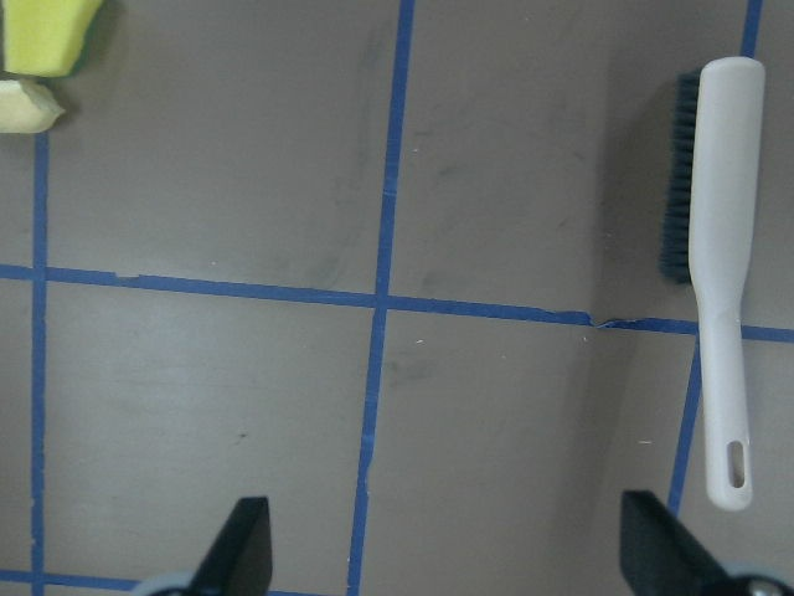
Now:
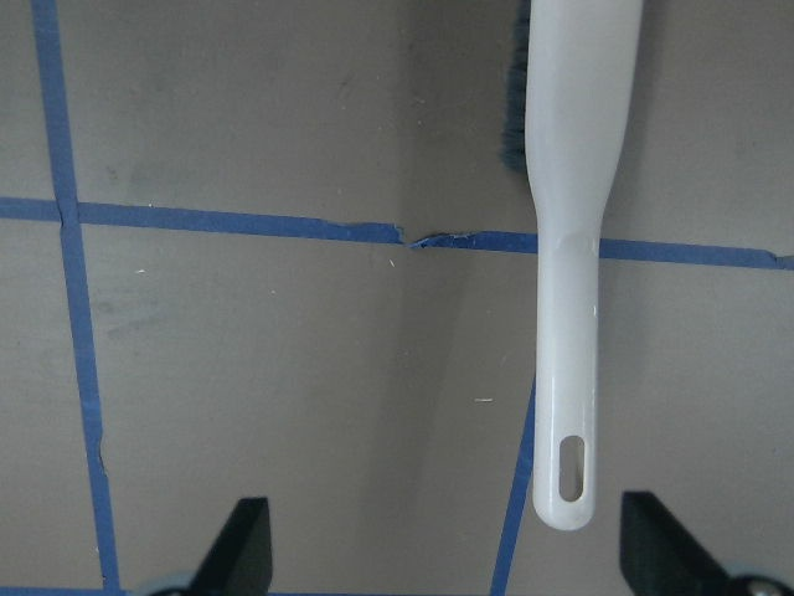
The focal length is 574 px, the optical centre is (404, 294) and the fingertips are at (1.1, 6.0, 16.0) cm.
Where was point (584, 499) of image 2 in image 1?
[746, 487]
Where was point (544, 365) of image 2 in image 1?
[710, 395]
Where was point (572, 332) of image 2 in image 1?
[729, 372]
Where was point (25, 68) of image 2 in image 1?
[372, 214]
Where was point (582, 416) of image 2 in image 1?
[740, 427]
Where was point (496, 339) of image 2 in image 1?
[654, 395]
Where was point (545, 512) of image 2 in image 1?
[719, 496]
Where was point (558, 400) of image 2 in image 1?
[722, 416]
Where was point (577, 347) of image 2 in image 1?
[733, 382]
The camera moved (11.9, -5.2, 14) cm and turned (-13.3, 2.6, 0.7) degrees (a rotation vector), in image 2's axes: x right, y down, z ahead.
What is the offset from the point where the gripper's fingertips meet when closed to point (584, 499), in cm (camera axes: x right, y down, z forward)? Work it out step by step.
In image 1: (746, 487)
Lens distortion: small
Corrected for the turn = (746, 487) rotated by (13.3, -2.6, -0.7) degrees = (698, 341)
Parallax in y = 341 - 499 = -158 px
Pixels from centre = 341 - 294 = 47 px
Depth = (focal length * move down - pixels from centre * move ahead) / parallax = (574 * (-5.2) - 47 * 14) / (-158) = (-2984.8 - 658) / (-158) = -3642.8 / (-158) = 23.1 cm
Right of the camera = (x - centre x) * depth / focal length = (584 - 404) * 23.1 / 574 = 7.2 cm
Down from the camera = (y - centre y) * depth / focal length = (499 - 294) * 23.1 / 574 = 8.2 cm
From the fingertips = (right, down, depth) - fingertips = (7.2, 8.2, 23.1) - (1.1, 6.0, 16.0) = (6.1, 2.2, 7.1) cm
If I closed now, would that point be between the fingertips? no
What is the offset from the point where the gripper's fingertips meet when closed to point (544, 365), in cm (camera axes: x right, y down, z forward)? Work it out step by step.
In image 1: (710, 395)
Lens distortion: small
Corrected for the turn = (710, 395) rotated by (13.3, -2.6, -0.7) degrees = (674, 256)
Parallax in x = 674 - 544 = 130 px
Pixels from centre = 674 - 404 = 270 px
Depth = (focal length * move right - pixels from centre * move ahead) / parallax = (574 * 11.9 - 270 * 14) / 130 = (6830.6 - 3780) / 130 = 3050.6 / 130 = 23.5 cm
Right of the camera = (x - centre x) * depth / focal length = (544 - 404) * 23.5 / 574 = 5.7 cm
Down from the camera = (y - centre y) * depth / focal length = (365 - 294) * 23.5 / 574 = 2.9 cm
From the fingertips = (right, down, depth) - fingertips = (5.7, 2.9, 23.5) - (1.1, 6.0, 16.0) = (4.6, -3.1, 7.5) cm
If I closed now, would that point be between the fingertips? no
